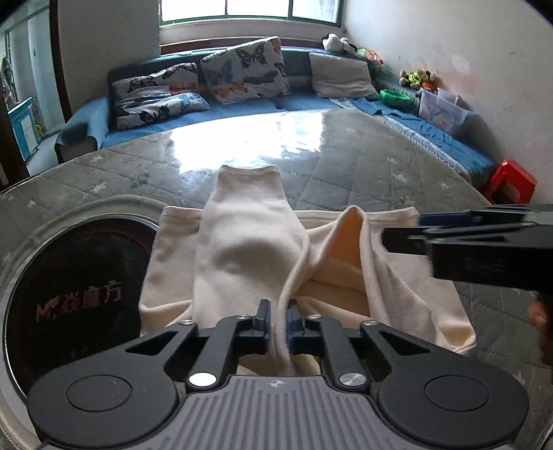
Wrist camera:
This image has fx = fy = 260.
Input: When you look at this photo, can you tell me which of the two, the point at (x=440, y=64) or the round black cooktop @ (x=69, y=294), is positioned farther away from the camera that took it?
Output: Between the point at (x=440, y=64) and the round black cooktop @ (x=69, y=294), the more distant from the lens is the point at (x=440, y=64).
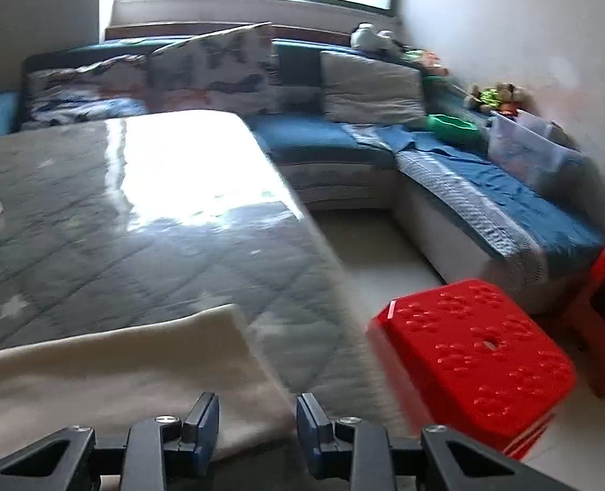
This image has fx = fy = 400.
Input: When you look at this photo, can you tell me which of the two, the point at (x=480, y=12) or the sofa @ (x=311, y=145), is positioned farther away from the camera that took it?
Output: Between the point at (x=480, y=12) and the sofa @ (x=311, y=145), the more distant from the lens is the point at (x=480, y=12).
